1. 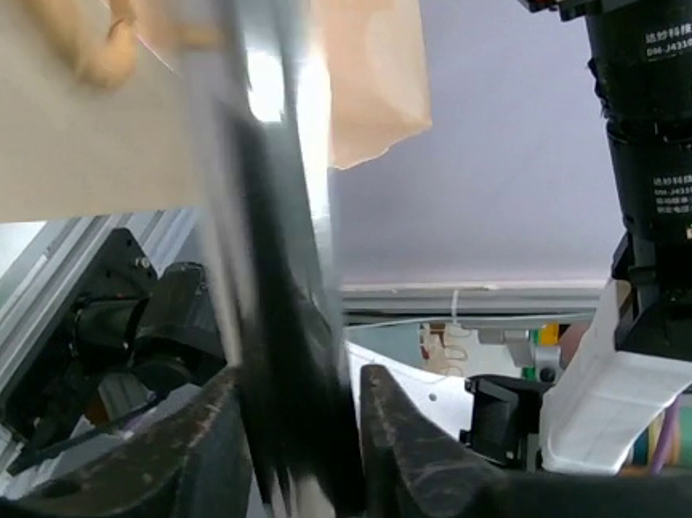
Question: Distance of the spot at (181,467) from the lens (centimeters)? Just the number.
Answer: 8.8

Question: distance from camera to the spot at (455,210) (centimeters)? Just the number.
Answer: 70.6

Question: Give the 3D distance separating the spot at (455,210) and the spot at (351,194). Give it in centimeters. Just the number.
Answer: 11.7

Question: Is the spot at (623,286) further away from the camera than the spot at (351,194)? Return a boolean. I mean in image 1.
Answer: false

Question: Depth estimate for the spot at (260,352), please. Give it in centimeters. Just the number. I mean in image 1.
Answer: 11.9

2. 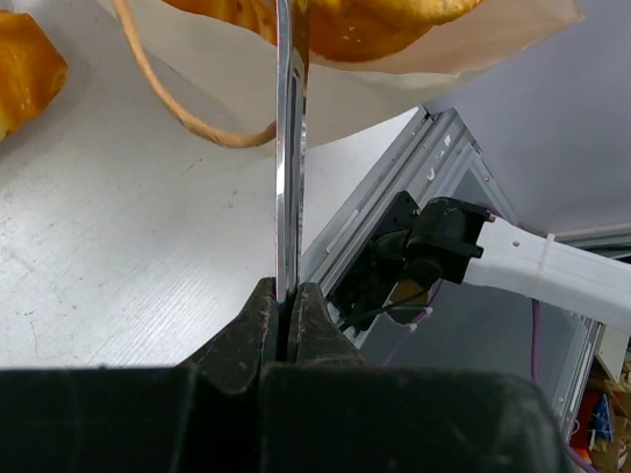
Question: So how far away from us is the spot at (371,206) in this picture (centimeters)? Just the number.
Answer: 60.8

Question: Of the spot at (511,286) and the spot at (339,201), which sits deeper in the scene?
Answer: spot at (339,201)

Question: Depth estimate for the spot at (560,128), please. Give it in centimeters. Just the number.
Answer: 64.6

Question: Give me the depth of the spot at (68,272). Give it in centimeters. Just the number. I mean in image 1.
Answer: 49.7

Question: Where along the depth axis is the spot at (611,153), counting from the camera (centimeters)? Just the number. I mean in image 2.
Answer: 63.2

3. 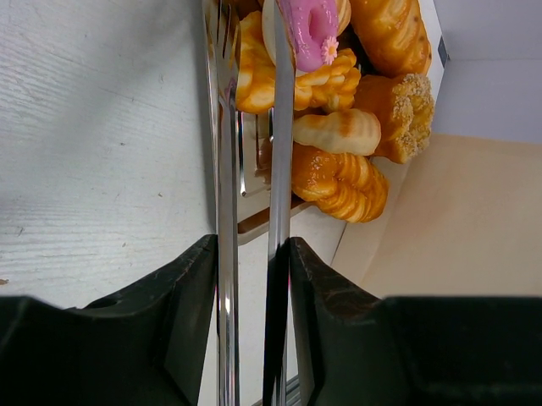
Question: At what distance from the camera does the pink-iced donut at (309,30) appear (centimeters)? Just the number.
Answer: 23.9

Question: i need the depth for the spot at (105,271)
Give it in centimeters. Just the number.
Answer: 22.3

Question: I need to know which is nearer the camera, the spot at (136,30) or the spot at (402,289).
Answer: spot at (136,30)

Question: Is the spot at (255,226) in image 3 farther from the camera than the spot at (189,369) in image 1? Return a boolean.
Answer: false

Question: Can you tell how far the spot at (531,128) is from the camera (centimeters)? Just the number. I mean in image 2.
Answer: 67.4

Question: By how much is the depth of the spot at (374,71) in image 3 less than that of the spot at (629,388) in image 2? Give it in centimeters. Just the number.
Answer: 157.6

